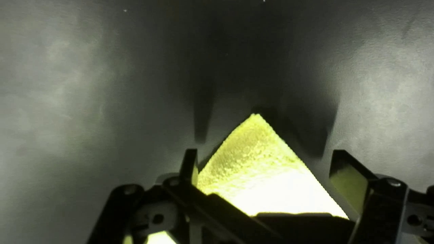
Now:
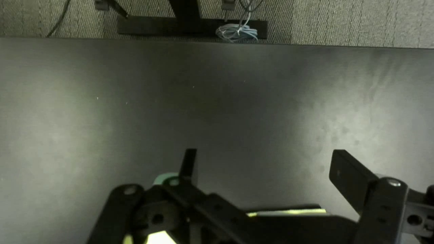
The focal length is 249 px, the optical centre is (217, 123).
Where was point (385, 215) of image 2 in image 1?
on the gripper
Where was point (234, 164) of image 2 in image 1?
hidden
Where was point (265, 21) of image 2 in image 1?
out of view
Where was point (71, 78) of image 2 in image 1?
out of view
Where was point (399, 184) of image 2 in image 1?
on the gripper
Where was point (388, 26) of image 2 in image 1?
out of view
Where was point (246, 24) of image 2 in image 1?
out of view
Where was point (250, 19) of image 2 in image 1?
out of view
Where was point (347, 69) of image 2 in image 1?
out of view
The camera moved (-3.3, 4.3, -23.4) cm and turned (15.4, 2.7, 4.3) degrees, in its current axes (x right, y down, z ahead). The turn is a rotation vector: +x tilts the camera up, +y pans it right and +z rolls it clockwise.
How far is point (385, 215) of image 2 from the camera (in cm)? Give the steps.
Same point in image 1: it moves with the camera, so can't triangulate
Estimated depth ≈ 8.7 cm
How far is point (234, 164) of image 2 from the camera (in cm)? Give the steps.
Same point in image 1: hidden, so can't triangulate
Estimated depth ≈ 39.3 cm
